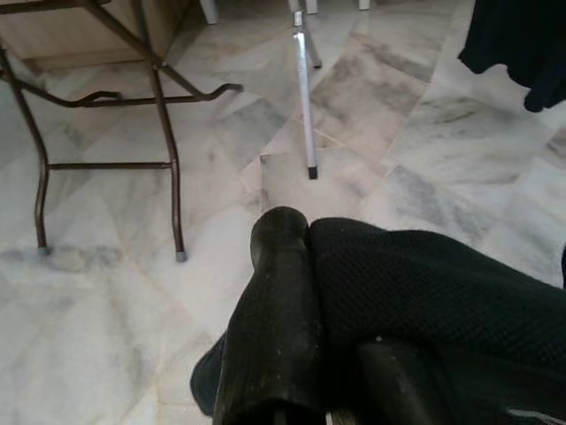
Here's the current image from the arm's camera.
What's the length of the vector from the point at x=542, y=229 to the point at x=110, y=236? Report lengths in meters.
Approx. 1.03m
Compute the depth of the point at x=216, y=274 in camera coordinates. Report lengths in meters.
Approx. 0.82m
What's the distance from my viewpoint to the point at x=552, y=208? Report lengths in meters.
Approx. 0.79m
